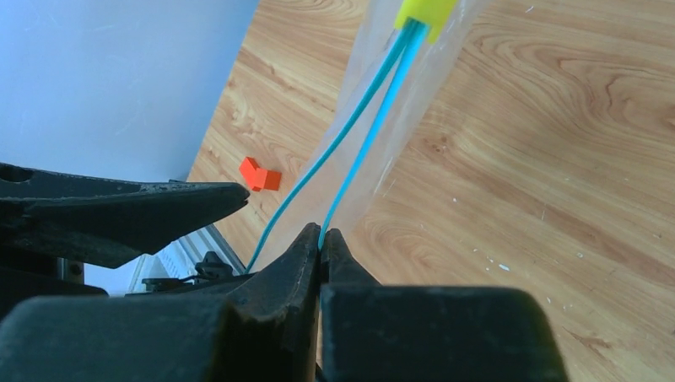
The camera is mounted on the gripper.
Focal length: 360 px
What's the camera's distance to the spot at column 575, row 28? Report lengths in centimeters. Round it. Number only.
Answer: 28
